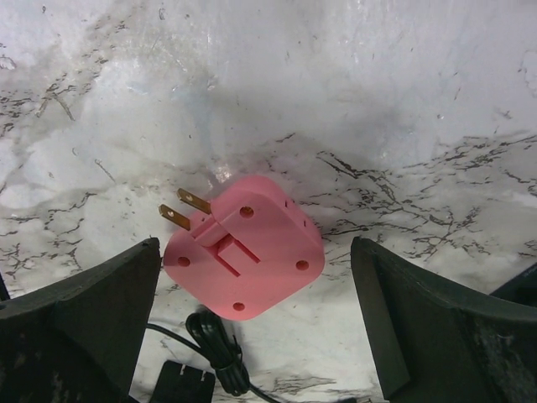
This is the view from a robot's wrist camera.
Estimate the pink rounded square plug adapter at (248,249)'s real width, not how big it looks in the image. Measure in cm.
6.3
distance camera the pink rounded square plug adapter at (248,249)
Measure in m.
0.136
